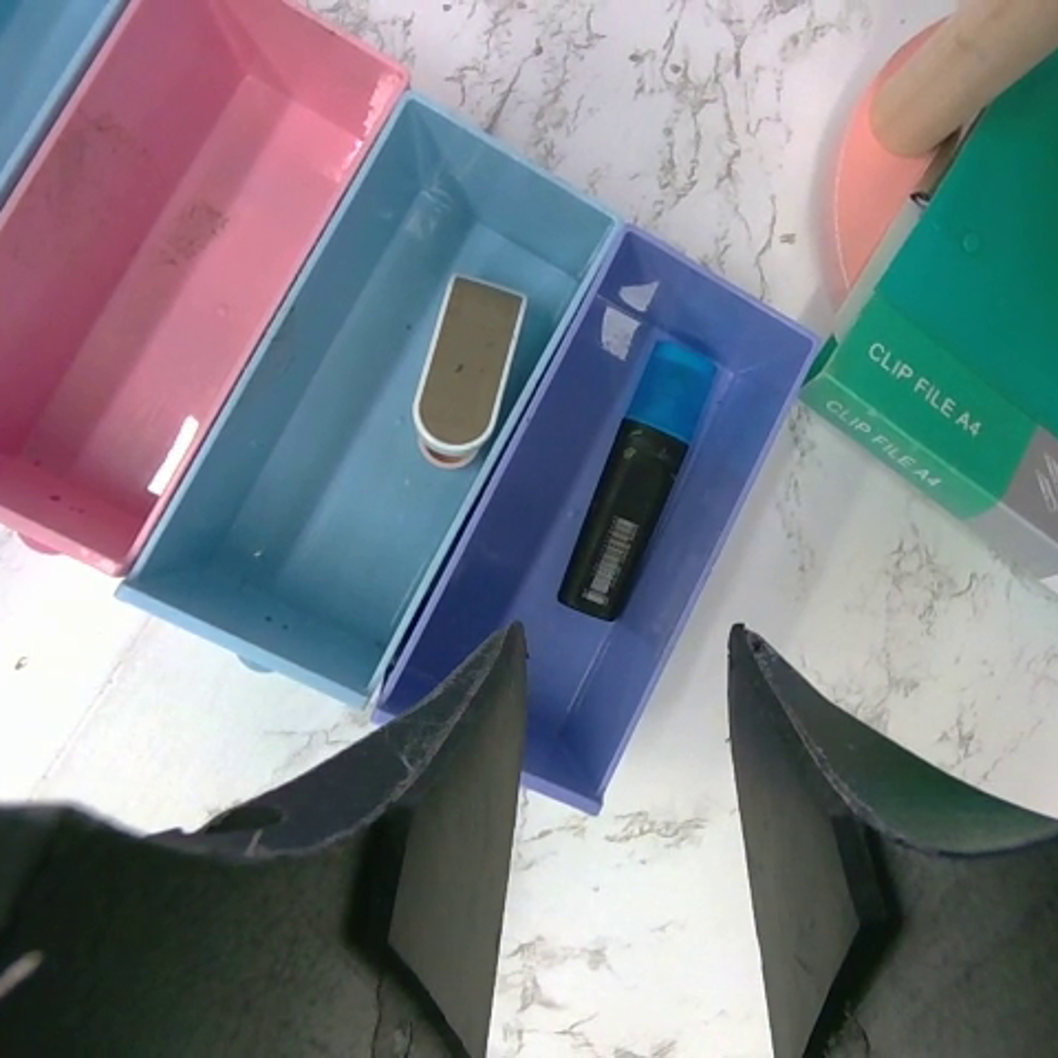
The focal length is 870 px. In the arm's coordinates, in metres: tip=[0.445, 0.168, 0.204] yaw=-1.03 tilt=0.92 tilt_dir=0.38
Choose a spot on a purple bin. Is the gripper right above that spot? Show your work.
Purple bin: pixel (594, 671)
Going straight down, the gripper lands at: (530, 604)
Error right in the picture ~ 0.024 m
Error up in the picture ~ -0.026 m
Picture right, in the arm's axes = (cos(yaw), sin(yaw)) = (cos(-1.03), sin(-1.03)) = (0.515, -0.857)
Picture up, in the arm's axes = (-sin(yaw), cos(yaw)) = (0.857, 0.515)
Move = error right * picture right + error up * picture up = 0.024 * (0.515, -0.857) + (-0.026) * (0.857, 0.515) = (-0.010, -0.034) m
New position = tip + move = (0.445, 0.168) + (-0.010, -0.034) = (0.435, 0.134) m
Length of the move = sqrt((-0.010)**2 + (-0.034)**2) = 0.035 m
Lined up (within 0.02 m)? 0.035 >= 0.02, so no
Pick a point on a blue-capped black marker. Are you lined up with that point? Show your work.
Blue-capped black marker: pixel (649, 450)
Going straight down, the gripper lands at: (530, 604)
Error right in the picture ~ 0.042 m
Error up in the picture ~ 0.056 m
Picture right, in the arm's axes = (cos(yaw), sin(yaw)) = (cos(-1.03), sin(-1.03)) = (0.515, -0.857)
Picture up, in the arm's axes = (-sin(yaw), cos(yaw)) = (0.857, 0.515)
Move = error right * picture right + error up * picture up = 0.042 * (0.515, -0.857) + 0.056 * (0.857, 0.515) = (0.070, -0.007) m
New position = tip + move = (0.445, 0.168) + (0.070, -0.007) = (0.515, 0.161) m
Length of the move = sqrt(0.070**2 + (-0.007)**2) = 0.070 m
Lined up (within 0.02 m)? 0.070 >= 0.02, so no
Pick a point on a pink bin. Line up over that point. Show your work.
Pink bin: pixel (115, 303)
Going straight down, the gripper lands at: (530, 604)
Error right in the picture ~ -0.145 m
Error up in the picture ~ 0.106 m
Picture right, in the arm's axes = (cos(yaw), sin(yaw)) = (cos(-1.03), sin(-1.03)) = (0.515, -0.857)
Picture up, in the arm's axes = (-sin(yaw), cos(yaw)) = (0.857, 0.515)
Move = error right * picture right + error up * picture up = -0.145 * (0.515, -0.857) + 0.106 * (0.857, 0.515) = (0.016, 0.179) m
New position = tip + move = (0.445, 0.168) + (0.016, 0.179) = (0.461, 0.347) m
Length of the move = sqrt(0.016**2 + 0.179**2) = 0.180 m
Lined up already (within 0.02 m)? 0.180 >= 0.02, so no
